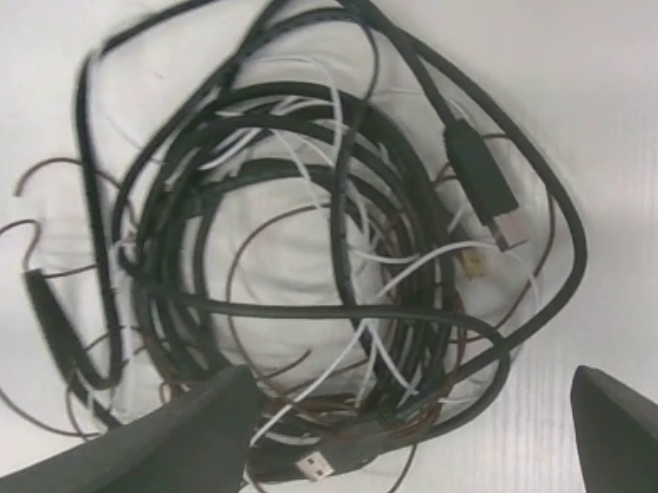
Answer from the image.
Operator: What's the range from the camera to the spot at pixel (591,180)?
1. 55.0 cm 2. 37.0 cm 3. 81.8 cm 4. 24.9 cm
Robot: 4
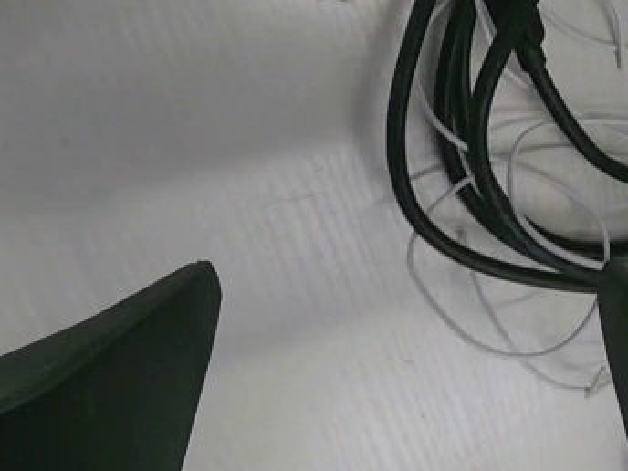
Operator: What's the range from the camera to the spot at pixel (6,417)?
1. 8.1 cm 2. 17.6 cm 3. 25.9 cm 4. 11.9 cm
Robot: 1
